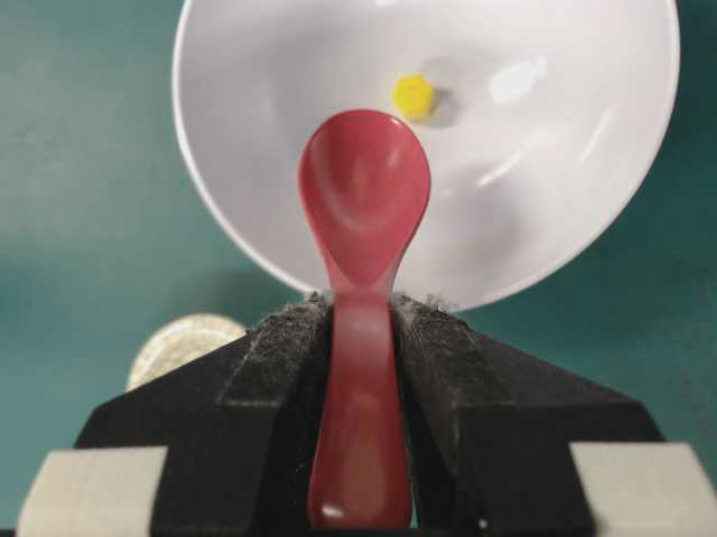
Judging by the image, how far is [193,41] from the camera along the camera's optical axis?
0.240 metres

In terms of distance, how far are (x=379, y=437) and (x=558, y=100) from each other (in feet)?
0.581

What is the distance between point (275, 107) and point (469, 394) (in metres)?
0.198

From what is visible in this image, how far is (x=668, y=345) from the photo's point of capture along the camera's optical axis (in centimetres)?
26.6

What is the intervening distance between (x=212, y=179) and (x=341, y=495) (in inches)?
5.84

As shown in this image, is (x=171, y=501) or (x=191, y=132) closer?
(x=171, y=501)

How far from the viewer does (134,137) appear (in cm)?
31.0

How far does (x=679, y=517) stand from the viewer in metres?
0.069

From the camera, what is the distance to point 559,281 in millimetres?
275

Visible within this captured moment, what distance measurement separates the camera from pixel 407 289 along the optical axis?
23.5 cm

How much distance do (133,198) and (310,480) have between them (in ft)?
0.734

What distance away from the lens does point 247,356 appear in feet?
0.359

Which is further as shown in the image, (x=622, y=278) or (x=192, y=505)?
(x=622, y=278)

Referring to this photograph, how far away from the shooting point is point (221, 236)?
0.303 m

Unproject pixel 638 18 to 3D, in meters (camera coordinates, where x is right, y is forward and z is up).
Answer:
(0.088, 0.224, 0.081)

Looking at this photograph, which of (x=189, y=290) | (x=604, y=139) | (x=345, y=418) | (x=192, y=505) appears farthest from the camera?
(x=189, y=290)

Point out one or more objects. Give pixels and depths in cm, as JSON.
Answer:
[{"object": "block", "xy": [413, 97], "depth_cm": 26.1}, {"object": "spoon", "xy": [364, 201], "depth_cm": 17.3}, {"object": "bowl", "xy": [560, 201], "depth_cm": 23.5}]

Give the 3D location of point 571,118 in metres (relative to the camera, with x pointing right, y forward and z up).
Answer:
(0.074, 0.248, 0.055)
